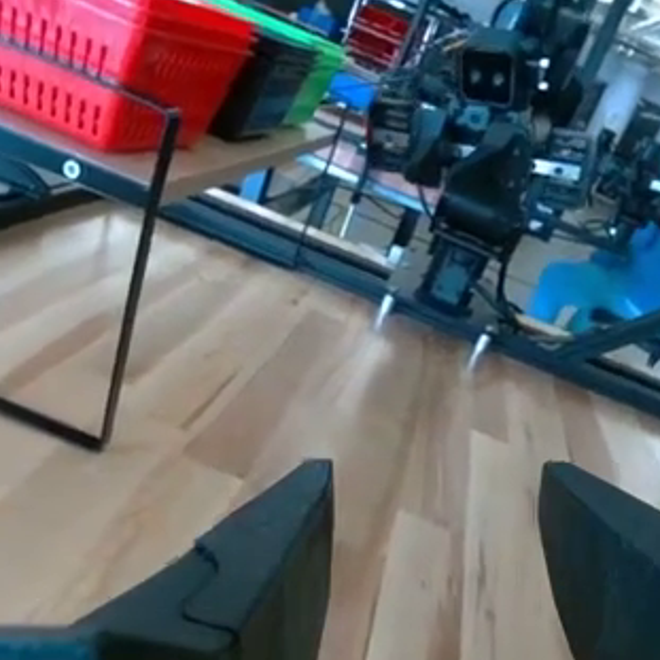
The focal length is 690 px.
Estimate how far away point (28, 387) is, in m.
0.390
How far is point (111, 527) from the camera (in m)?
0.320
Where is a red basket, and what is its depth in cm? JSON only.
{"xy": [139, 37], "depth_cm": 28.0}
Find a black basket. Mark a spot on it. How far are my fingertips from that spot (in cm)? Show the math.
Where the fingertips would meet: at (450, 495), depth: about 11.0 cm
Black basket: at (276, 71), depth: about 43.5 cm
Forward = object depth - fingertip depth = 43.5 - 11.0 = 32.5 cm
Right of the fingertips: about -8.0 cm
Down from the fingertips: about -21.2 cm
Distance = sqrt(forward^2 + right^2 + down^2) = sqrt(32.5^2 + (-8.0)^2 + (-21.2)^2) = 39.6 cm
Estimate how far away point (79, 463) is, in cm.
35.1
